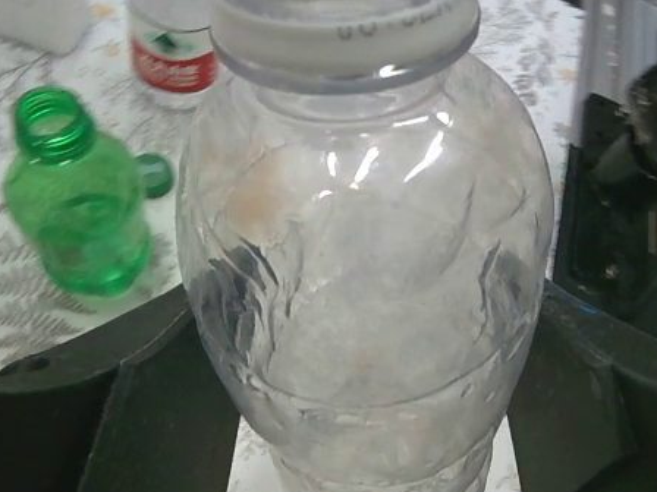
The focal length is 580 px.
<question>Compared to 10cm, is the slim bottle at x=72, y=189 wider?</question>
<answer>No</answer>
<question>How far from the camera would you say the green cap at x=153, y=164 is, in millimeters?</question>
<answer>385mm</answer>
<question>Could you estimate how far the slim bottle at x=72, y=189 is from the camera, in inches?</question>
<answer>9.7in</answer>
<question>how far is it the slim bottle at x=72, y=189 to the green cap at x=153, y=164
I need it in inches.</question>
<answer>5.6in</answer>
